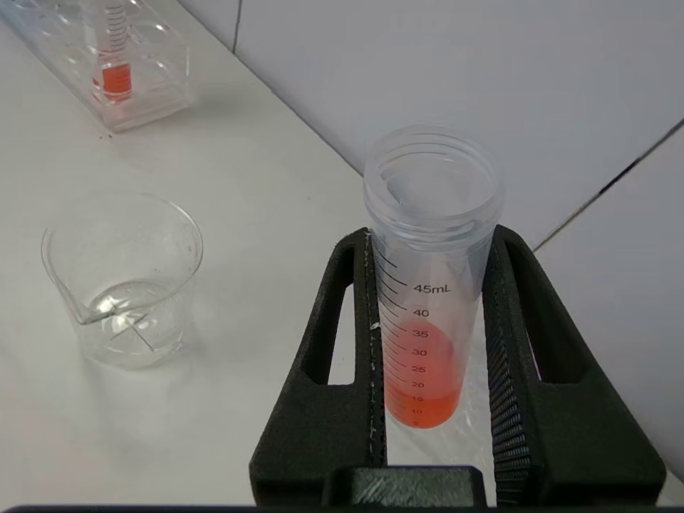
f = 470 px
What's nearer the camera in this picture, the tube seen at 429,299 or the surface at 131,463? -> tube seen at 429,299
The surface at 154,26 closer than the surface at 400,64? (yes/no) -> no
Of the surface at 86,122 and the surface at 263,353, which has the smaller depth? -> surface at 263,353
